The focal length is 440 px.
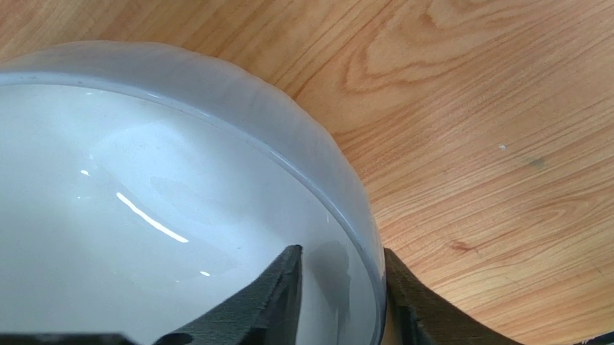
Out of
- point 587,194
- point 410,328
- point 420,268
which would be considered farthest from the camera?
point 420,268

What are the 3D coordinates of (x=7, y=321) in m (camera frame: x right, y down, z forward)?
(-0.089, 0.045, 0.134)

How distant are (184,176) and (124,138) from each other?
0.023 meters

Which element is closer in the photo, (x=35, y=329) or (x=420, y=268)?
(x=35, y=329)

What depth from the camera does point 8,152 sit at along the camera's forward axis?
0.122m

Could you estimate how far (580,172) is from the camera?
0.466ft

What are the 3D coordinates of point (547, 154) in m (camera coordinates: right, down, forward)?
(0.080, -0.006, 0.140)

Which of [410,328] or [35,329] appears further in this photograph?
[35,329]

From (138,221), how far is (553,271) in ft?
0.537

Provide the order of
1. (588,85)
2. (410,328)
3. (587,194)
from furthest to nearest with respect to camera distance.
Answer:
(587,194) > (588,85) > (410,328)

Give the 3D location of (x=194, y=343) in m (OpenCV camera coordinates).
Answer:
(-0.018, 0.027, 0.069)

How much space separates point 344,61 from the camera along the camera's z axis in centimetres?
13.2

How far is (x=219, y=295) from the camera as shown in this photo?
0.167 meters

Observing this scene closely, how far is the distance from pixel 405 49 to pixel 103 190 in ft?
0.358

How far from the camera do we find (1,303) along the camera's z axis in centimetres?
13.2

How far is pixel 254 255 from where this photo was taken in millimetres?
167

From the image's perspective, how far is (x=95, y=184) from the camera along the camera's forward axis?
0.151m

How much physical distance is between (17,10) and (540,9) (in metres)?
0.150

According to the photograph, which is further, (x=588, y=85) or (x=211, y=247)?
(x=211, y=247)

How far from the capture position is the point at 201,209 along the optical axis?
0.162 meters

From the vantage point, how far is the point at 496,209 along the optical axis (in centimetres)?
15.5

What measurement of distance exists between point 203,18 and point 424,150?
0.261 ft

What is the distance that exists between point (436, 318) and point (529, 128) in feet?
0.273
